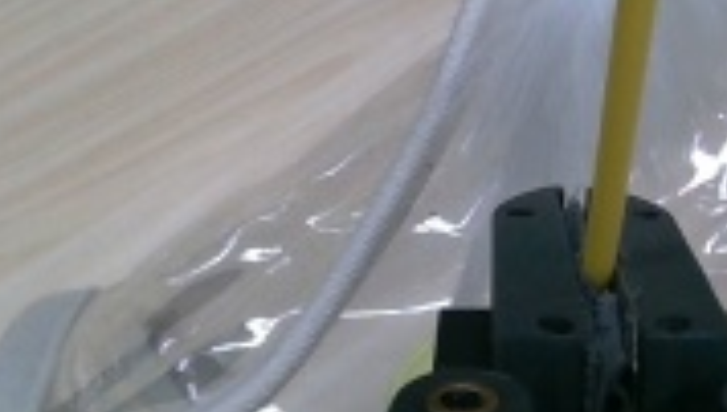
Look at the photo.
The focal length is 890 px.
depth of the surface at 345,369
approximately 26.9 cm
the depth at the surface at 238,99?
approximately 32.3 cm
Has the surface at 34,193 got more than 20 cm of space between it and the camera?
yes
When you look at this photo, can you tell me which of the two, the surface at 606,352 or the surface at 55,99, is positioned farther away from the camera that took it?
the surface at 55,99
